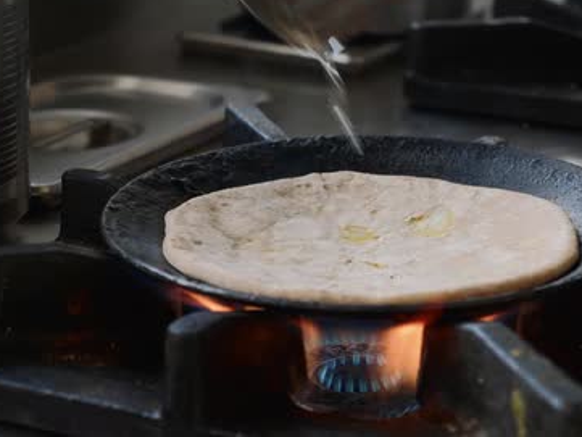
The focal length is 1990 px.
how long is the thing, the flatbread located at (369, 239)
Use mm. Digits only. Answer: 200
Measure the width of the gas burner located at (360, 368) from the image. Use mm. Digits only. Answer: 55
Which is closest to the camera between the cast iron griddle located at (407, 157) and the gas burner located at (360, 368)? Answer: gas burner
Say the depth of the flatbread located at (369, 239). Use mm. Digits only. Answer: 992
